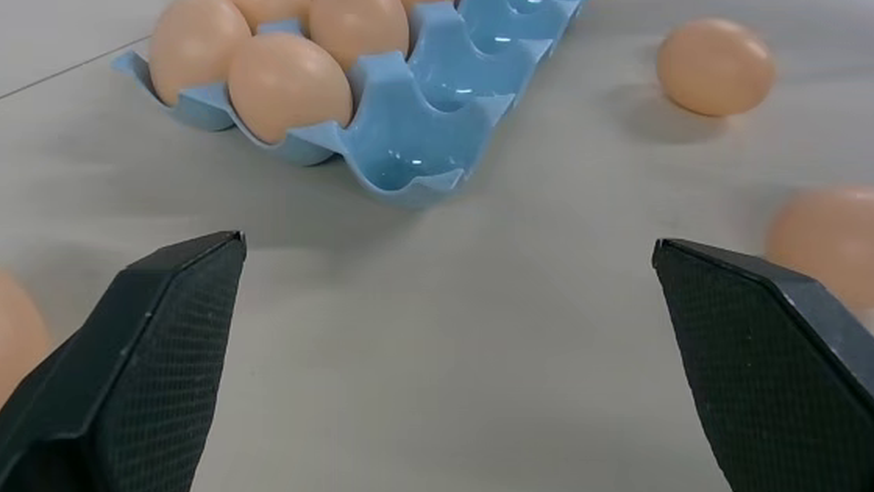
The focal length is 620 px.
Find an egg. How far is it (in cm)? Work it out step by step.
Position in the image: (200, 30)
Edges: (150, 63), (243, 18)
Span in pixels = √((243 − 150)² + (63 − 18)²) = 103 px
Real span ≈ 3.8 cm
Distance from the camera = focal length × real span ÷ span in pixels = 620 × 3.8 ÷ 103 = 22.9 cm
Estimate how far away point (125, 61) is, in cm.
23.0
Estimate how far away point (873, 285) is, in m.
0.177
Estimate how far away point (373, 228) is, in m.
0.214
